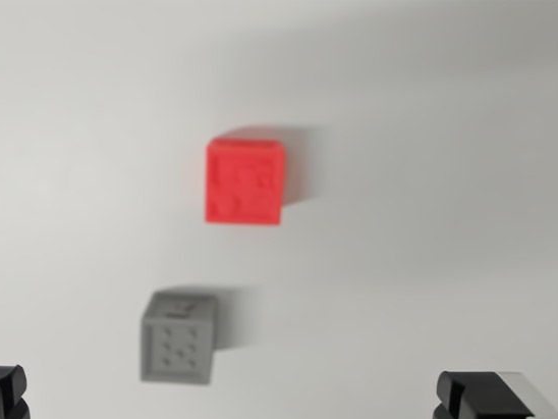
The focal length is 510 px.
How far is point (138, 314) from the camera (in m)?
0.44
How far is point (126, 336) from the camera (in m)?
0.45
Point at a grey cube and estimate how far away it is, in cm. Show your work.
Position in the image: (178, 323)
Opposite edges: (175, 381), (181, 293)
Apparent size = √((181 − 175)² + (381 − 293)²) = 88 px
Physical size ≈ 7.3 cm
Depth = focal length × physical size / apparent size = 510 × 7.3 / 88 = 42.3 cm
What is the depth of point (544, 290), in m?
0.43
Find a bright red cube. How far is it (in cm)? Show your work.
Position in the image: (244, 167)
Opposite edges: (207, 180), (283, 183)
Apparent size = √((283 − 207)² + (183 − 180)²) = 76 px
Physical size ≈ 5.3 cm
Depth = focal length × physical size / apparent size = 510 × 5.3 / 76 = 35.6 cm
